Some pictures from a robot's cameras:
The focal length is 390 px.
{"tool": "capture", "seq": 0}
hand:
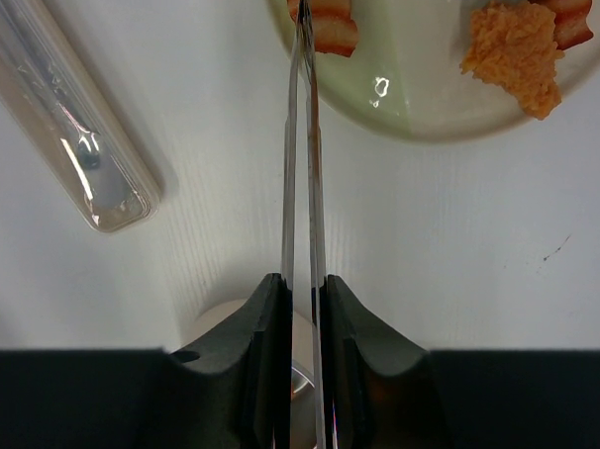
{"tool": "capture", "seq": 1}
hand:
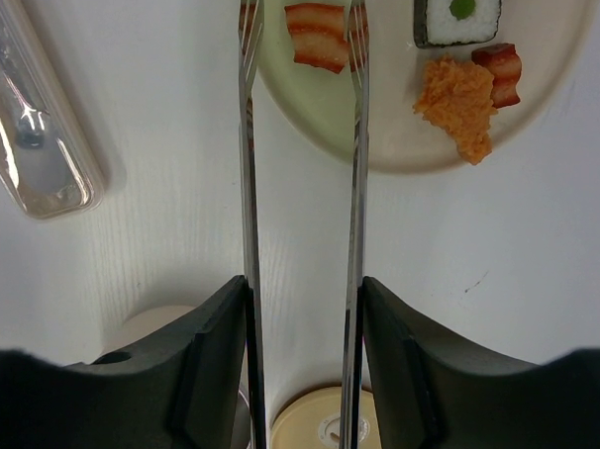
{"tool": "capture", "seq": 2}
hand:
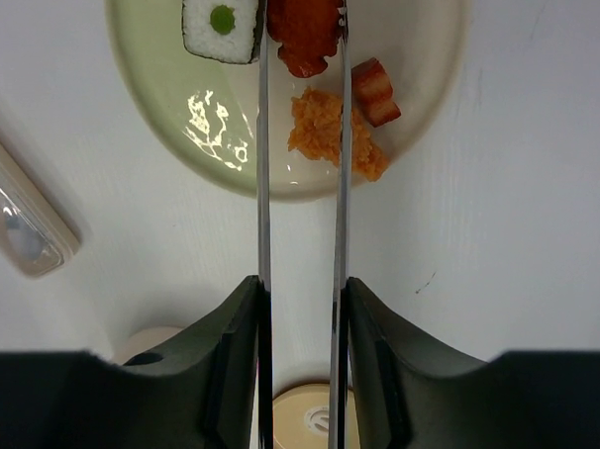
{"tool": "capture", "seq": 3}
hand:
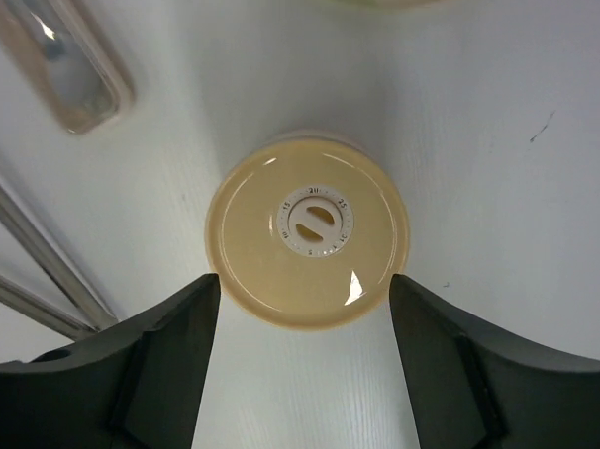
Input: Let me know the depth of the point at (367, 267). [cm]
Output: around 22.0 cm
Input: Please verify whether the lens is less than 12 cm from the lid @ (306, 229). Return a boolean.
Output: false
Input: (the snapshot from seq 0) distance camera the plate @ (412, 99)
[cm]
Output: around 22.9 cm
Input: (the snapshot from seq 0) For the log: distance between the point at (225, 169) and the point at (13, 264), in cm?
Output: around 18.4 cm
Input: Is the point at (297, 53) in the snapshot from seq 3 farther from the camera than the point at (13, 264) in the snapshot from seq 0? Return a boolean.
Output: false
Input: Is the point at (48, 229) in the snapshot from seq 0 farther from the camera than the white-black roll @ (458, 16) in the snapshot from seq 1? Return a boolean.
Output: true
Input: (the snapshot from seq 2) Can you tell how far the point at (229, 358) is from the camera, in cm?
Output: around 8.2 cm
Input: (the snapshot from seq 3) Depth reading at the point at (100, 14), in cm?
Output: around 24.7 cm
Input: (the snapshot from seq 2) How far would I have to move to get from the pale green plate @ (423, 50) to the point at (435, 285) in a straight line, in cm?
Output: around 16.9 cm
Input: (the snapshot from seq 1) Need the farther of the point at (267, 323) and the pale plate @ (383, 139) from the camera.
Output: the point at (267, 323)
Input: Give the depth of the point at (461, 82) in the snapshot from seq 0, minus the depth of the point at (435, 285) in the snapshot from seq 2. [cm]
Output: -7.5 cm
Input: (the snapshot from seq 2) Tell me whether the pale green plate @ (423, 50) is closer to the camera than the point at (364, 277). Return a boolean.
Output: true
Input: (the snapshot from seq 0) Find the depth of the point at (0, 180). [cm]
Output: around 26.9 cm
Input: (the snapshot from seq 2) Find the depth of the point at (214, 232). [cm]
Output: around 29.8 cm
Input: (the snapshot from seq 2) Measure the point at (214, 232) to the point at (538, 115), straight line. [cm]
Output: around 23.6 cm
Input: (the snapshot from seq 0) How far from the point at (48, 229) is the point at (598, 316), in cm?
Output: around 41.5 cm
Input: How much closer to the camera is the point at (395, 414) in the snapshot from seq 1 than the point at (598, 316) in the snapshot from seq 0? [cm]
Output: 19.6 cm
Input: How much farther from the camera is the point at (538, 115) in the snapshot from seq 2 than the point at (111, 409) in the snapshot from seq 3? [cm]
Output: 17.0 cm
